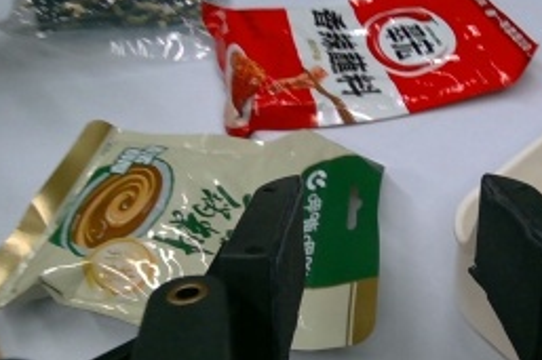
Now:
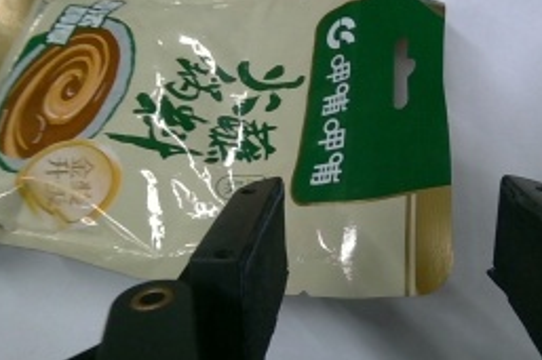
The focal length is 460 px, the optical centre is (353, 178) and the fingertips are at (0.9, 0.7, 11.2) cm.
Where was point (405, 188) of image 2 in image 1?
[351, 278]
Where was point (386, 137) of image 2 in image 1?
[340, 247]
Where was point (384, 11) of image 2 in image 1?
[346, 168]
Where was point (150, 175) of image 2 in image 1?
[177, 266]
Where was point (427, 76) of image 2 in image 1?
[368, 210]
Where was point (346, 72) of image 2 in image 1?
[318, 205]
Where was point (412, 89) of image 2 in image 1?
[359, 218]
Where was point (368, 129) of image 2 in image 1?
[329, 242]
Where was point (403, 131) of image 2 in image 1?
[351, 244]
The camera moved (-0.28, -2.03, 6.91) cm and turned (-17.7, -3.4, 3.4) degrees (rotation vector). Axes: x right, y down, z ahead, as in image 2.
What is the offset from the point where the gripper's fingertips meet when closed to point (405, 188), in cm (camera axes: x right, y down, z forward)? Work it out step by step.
Same point in image 1: (351, 278)
Lens distortion: small
Without the rotation = (351, 278) rotated by (17.7, 3.4, -3.4) degrees = (380, 133)
Disparity in y = 133 - 188 = -55 px
Pixels from centre = 133 - 178 = -45 px
Depth = (focal length * move down - pixels from centre * move ahead) / disparity = (460 * (-2.03) - (-45) * 6.91) / (-55) = (-933.8 - (-310.95)) / (-55) = -622.85 / (-55) = 11.3 cm
Right of the camera = (x - centre x) * depth / focal length = (405 - 353) * 11.3 / 460 = 1.3 cm
Down from the camera = (y - centre y) * depth / focal length = (188 - 178) * 11.3 / 460 = 0.2 cm
From the fingertips = (right, down, depth) - fingertips = (1.3, 0.2, 11.3) - (0.9, 0.7, 11.2) = (0.4, -0.5, 0.1) cm
Between the fingers? yes
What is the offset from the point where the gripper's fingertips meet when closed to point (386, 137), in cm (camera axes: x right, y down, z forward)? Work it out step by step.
Same point in image 1: (340, 247)
Lens distortion: small
Without the rotation = (340, 247) rotated by (17.7, 3.4, -3.4) degrees = (367, 104)
Disparity in y = 104 - 137 = -33 px
Pixels from centre = 104 - 178 = -74 px
Depth = (focal length * move down - pixels from centre * move ahead) / disparity = (460 * (-2.03) - (-74) * 6.91) / (-33) = (-933.8 - (-511.34)) / (-33) = -422.46 / (-33) = 12.8 cm
Right of the camera = (x - centre x) * depth / focal length = (386 - 353) * 12.8 / 460 = 0.9 cm
Down from the camera = (y - centre y) * depth / focal length = (137 - 178) * 12.8 / 460 = -1.1 cm
From the fingertips = (right, down, depth) - fingertips = (0.9, -1.1, 12.8) - (0.9, 0.7, 11.2) = (0.0, -1.8, 1.6) cm
Between the fingers? no
